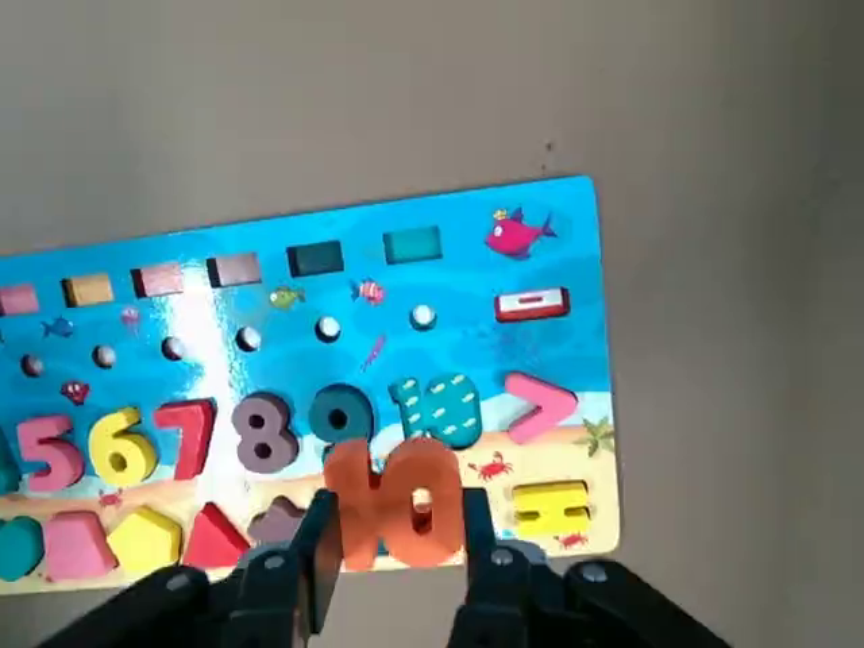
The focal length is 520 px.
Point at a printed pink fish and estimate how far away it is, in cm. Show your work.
Pixel: (367, 289)
Edge pixels: (352, 287), (383, 294)
Size in pixels = sqrt((383 - 352)^2 + (294 - 287)^2) = 32 px
Physical size: about 1.5 cm
Distance = focal length * physical size / size in pixels = 520 * 1.5 / 32 = 24.4 cm
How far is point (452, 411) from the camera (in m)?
0.244
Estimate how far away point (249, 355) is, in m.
0.246
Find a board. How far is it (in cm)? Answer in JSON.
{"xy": [191, 371], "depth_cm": 25.0}
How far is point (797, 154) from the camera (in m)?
0.217
